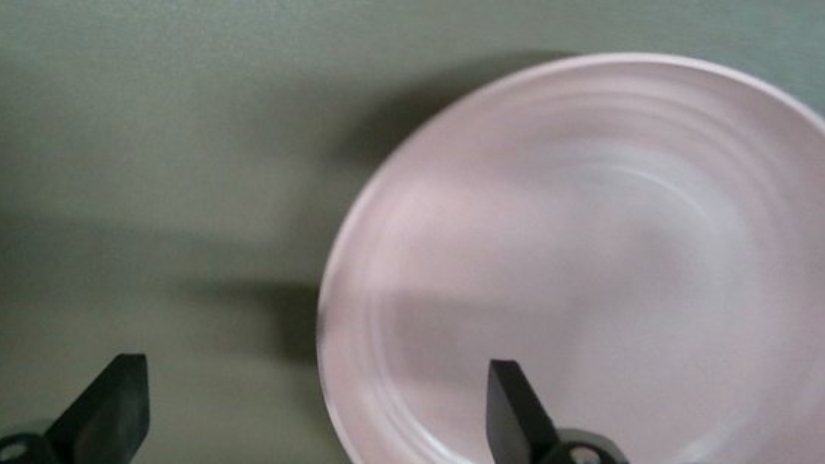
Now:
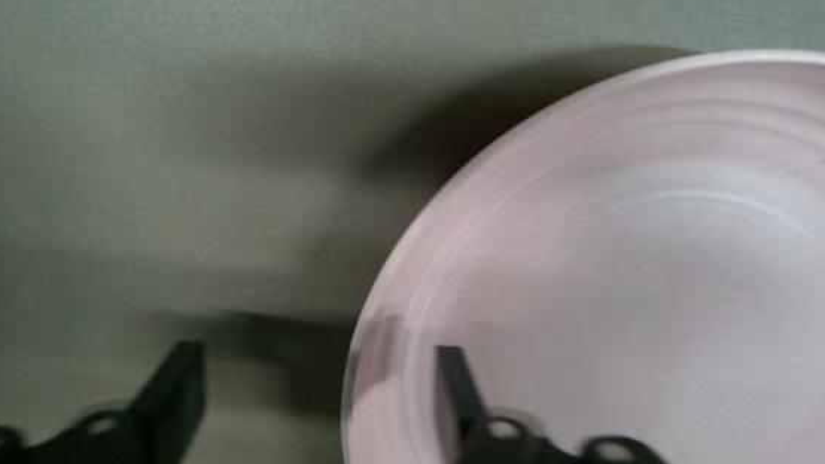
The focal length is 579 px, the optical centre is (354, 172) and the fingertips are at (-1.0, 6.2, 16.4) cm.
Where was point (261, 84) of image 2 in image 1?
[252, 87]
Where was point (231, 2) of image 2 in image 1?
[228, 25]
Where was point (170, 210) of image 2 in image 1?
[183, 188]
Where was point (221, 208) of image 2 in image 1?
[222, 186]
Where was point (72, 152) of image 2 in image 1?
[107, 143]
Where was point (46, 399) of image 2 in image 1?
[85, 346]
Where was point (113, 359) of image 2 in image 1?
[137, 314]
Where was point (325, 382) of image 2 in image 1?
[304, 333]
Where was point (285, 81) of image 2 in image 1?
[270, 84]
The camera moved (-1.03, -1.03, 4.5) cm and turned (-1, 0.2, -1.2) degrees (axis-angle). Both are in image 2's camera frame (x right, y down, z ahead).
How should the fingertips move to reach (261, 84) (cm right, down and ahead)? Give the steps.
Same point in image 1: (252, 87)
Lens distortion: small
Corrected for the turn = (252, 87) rotated by (1, -0.2, 1.2) degrees = (252, 74)
Parallax in y = 74 - 84 = -10 px
Pixels from centre = 74 - 172 = -98 px
Depth = (focal length × move down - pixels from centre × move ahead) / parallax = (579 × (-1.03) - (-98) × 4.5) / (-10) = (-596.37 - (-441)) / (-10) = -155.37 / (-10) = 15.5 cm
Right of the camera = (x - centre x) × depth / focal length = (261 - 354) × 15.5 / 579 = -2.5 cm
Down from the camera = (y - centre y) × depth / focal length = (84 - 172) × 15.5 / 579 = -2.4 cm
Offset = (right, down, depth) - fingertips = (-2.5, -2.4, 15.5) - (-1.0, 6.2, 16.4) = (-1.5, -8.6, -0.9) cm
Between the fingers? no
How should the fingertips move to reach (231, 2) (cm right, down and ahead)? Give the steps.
Same point in image 1: (228, 25)
Lens distortion: small
Corrected for the turn = (228, 25) rotated by (1, -0.2, 1.2) degrees = (229, 11)
Parallax in y = 11 - 2 = 9 px, too small to triangulate
Depth ≈ 14.7 cm
Right of the camera = (x - centre x) × depth / focal length = (231 - 354) × 14.7 / 579 = -3.1 cm
Down from the camera = (y - centre y) × depth / focal length = (2 - 172) × 14.7 / 579 = -4.3 cm
Offset = (right, down, depth) - fingertips = (-3.1, -4.3, 14.7) - (-1.0, 6.2, 16.4) = (-2.1, -10.5, -1.7) cm
Between the fingers? no
